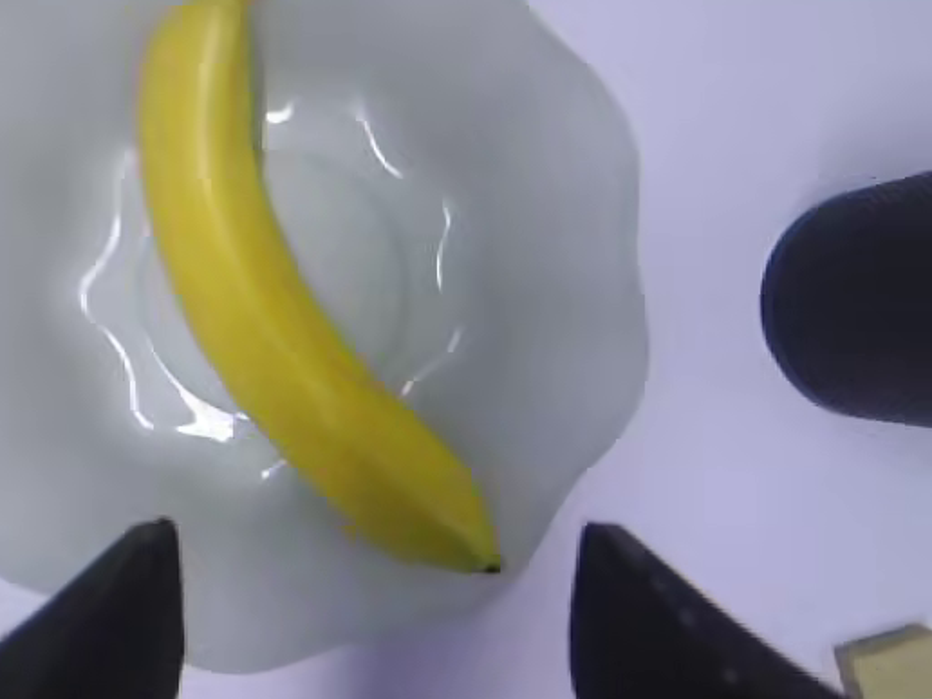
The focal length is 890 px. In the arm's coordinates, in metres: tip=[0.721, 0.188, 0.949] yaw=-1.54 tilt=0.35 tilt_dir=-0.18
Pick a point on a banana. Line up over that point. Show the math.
Banana: pixel (401, 490)
Going straight down, the gripper lands at: (333, 459)
Error right in the picture: about 0.020 m
Error up in the picture: about -0.009 m
Picture right, in the arm's axes = (cos(yaw), sin(yaw)) = (cos(-1.54), sin(-1.54)) = (0.031, -1.000)
Picture up, in the arm's axes = (-sin(yaw), cos(yaw)) = (1.000, 0.031)
Move = error right * picture right + error up * picture up = 0.020 * (0.031, -1.000) + (-0.009) * (1.000, 0.031) = (-0.008, -0.020) m
Target = tip + move = (0.721, 0.188) + (-0.008, -0.020) = (0.713, 0.168) m
Distance to move = sqrt((-0.008)^2 + (-0.020)^2) = 0.022 m
Lined up before moving (within 0.02 m)? 0.022 >= 0.02, so no
